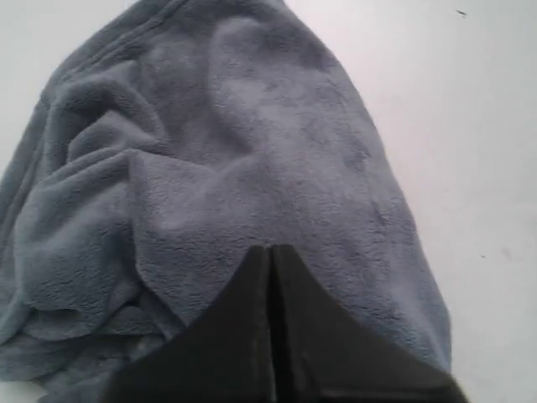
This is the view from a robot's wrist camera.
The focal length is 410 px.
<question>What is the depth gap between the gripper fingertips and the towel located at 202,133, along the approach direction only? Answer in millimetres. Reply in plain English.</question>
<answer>The forward distance from the fingertips along the gripper's axis to the towel located at 202,133 is 170 mm.</answer>
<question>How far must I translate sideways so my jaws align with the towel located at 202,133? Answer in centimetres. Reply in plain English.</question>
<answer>The left-right offset of the towel located at 202,133 with respect to the end effector is 4.5 cm to the left.</answer>
